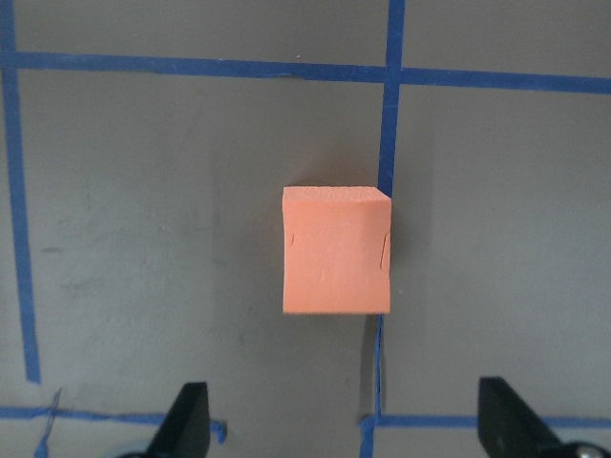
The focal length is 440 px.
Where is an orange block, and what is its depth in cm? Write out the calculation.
Pixel: (336, 226)
Endpoints: (284, 249), (389, 249)
Apparent span = 389 − 284 = 105 px
Real span ≈ 5.5 cm
Distance from the camera = focal length × real span / apparent span = 440 × 5.5 / 105 = 23.0 cm
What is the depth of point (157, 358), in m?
0.306
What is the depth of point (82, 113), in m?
0.272
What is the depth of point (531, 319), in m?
0.308
